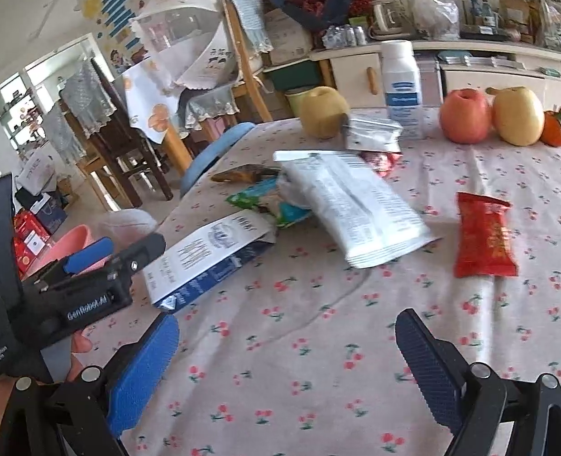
pixel of the red snack packet: (484, 234)
distance camera to the white bottle: 29.1 centimetres
red apple (x, y): (466, 117)
the brown wrapper depth (from camera): 37.2 centimetres
pixel (114, 112) to pixel (241, 391) dist: 147.4 centimetres
